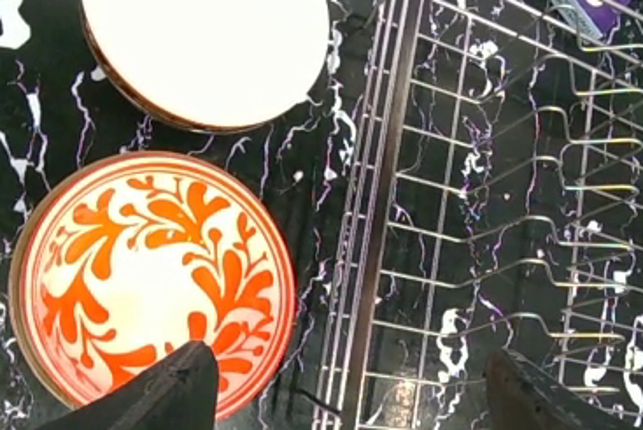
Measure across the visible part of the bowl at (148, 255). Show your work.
Real size: about 11.7 cm
Opposite edges: (11, 272), (295, 293)
Size in the image = sqrt((295 - 11)^2 + (293 - 272)^2) = 285 px
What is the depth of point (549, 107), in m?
0.50
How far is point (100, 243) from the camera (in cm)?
30.6
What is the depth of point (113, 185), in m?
0.28
